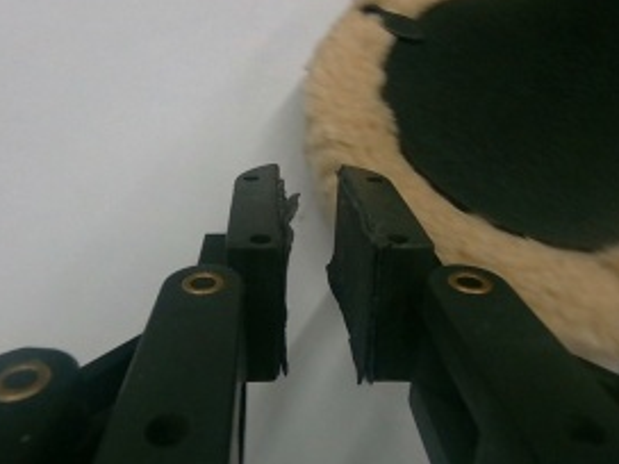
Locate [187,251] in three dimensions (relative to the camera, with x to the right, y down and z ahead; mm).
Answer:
(-34, 5, 137)

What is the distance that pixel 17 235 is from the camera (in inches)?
5.44

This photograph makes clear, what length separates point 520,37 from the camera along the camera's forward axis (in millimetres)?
140

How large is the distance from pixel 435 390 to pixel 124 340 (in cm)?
8.2

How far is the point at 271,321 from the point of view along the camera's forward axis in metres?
0.085

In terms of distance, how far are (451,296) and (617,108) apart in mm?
87

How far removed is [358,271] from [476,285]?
0.79 inches

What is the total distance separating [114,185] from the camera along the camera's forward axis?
5.80 inches

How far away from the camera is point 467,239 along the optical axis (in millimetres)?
99

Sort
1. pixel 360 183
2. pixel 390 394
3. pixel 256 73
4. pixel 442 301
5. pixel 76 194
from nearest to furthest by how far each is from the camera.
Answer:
1. pixel 442 301
2. pixel 360 183
3. pixel 390 394
4. pixel 76 194
5. pixel 256 73

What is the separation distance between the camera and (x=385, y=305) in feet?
0.270

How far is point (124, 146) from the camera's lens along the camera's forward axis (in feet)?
0.507

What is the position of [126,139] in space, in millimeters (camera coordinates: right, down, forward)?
(-59, -30, 156)

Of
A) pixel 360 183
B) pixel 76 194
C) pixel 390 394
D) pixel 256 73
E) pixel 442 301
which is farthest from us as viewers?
pixel 256 73

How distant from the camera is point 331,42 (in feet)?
0.440

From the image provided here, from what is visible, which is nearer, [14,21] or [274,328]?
[274,328]

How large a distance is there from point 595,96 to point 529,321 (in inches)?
3.44

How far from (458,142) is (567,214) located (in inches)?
1.15

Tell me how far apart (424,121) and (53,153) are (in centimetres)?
11.4

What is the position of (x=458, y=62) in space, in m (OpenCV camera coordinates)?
(0.040, -0.046, 0.135)

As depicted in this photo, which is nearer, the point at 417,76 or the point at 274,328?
the point at 274,328

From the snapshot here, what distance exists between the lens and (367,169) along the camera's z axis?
10.8 cm

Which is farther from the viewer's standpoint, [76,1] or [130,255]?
[76,1]
